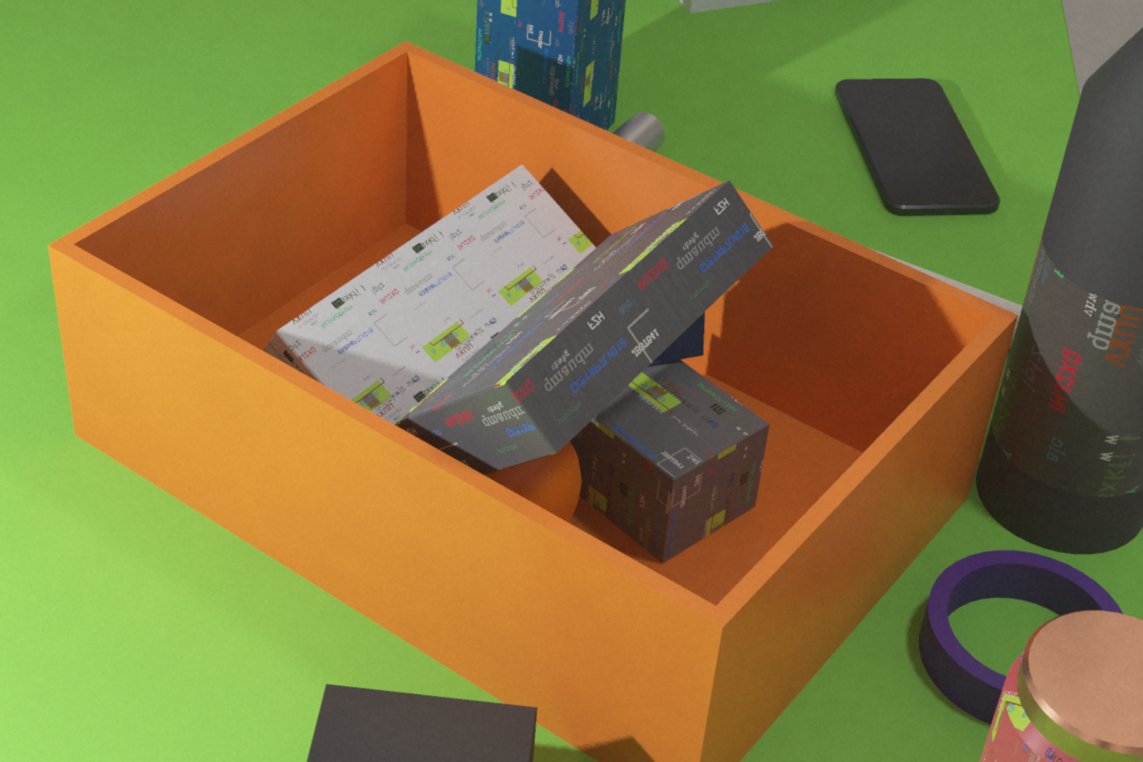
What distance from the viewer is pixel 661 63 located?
1.286 metres

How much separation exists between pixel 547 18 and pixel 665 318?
1.169 feet

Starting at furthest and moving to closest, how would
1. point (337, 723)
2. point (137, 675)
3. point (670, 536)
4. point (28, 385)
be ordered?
point (28, 385)
point (670, 536)
point (137, 675)
point (337, 723)

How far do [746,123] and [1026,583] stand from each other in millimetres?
436

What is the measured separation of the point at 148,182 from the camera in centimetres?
113.9

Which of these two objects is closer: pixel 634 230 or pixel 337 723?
pixel 337 723

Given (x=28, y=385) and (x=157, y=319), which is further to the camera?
(x=28, y=385)

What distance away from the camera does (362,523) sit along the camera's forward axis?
2.757 ft

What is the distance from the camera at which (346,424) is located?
0.809 meters

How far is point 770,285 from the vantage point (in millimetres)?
966

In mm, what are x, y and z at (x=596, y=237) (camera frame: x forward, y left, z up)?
(1026, -13, 78)

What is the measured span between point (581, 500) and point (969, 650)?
203mm

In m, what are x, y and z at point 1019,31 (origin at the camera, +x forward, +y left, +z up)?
(1.353, -0.323, 0.252)

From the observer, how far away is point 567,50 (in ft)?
3.663

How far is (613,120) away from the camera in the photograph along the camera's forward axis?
1.221 meters

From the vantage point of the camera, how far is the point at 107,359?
0.904 m

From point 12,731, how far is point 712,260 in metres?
0.369
